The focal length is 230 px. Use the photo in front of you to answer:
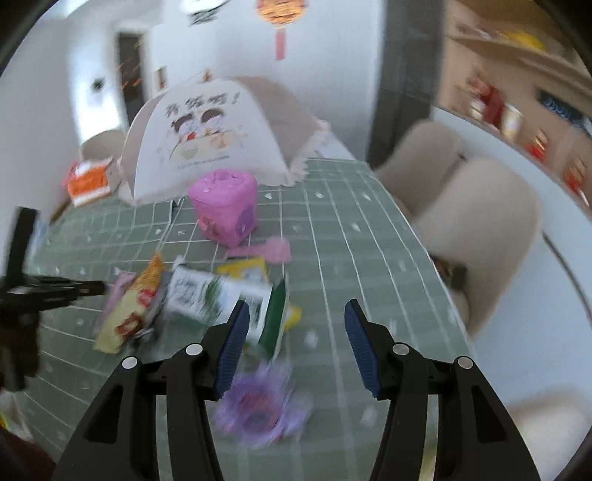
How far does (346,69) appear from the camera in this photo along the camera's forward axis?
1.46 metres

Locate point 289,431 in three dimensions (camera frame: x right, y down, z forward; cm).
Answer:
(-0.6, 14.5, 13.9)

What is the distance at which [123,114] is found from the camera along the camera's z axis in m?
2.15

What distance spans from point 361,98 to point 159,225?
201.7cm

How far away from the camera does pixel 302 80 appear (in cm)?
152.7

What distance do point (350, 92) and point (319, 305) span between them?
2025 mm

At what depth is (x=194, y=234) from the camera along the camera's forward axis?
0.36m

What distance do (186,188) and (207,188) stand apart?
0.683 feet

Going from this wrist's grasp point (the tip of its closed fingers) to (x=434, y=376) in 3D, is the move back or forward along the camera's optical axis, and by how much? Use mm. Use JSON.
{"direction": "back", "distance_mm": 67}

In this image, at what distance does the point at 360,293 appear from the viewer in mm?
284

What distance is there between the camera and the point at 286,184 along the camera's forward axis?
1.547 ft

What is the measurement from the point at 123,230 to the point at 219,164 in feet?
0.81

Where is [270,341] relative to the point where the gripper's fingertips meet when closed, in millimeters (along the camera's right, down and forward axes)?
(-25, 50, 70)

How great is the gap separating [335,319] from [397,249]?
0.17 meters

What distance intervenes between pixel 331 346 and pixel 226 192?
0.735 ft

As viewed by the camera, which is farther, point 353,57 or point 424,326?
point 353,57

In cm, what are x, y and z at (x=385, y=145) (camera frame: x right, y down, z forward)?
(72.4, -83.7, 161.9)

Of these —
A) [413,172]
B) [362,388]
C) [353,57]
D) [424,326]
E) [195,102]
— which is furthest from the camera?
[353,57]

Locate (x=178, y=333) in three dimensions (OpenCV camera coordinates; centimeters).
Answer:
(-14.0, 10.1, 23.4)

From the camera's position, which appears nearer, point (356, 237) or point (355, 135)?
point (356, 237)

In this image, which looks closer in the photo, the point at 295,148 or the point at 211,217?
the point at 211,217

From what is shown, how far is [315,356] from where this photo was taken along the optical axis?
0.741ft

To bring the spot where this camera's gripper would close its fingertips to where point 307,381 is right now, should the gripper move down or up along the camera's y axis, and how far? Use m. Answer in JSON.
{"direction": "down", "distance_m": 0.099}

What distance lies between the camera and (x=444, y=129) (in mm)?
742

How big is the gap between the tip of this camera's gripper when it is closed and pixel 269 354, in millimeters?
97

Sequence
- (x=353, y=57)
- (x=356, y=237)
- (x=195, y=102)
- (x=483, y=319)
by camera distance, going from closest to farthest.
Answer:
1. (x=356, y=237)
2. (x=195, y=102)
3. (x=483, y=319)
4. (x=353, y=57)

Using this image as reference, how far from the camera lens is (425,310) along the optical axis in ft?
0.86
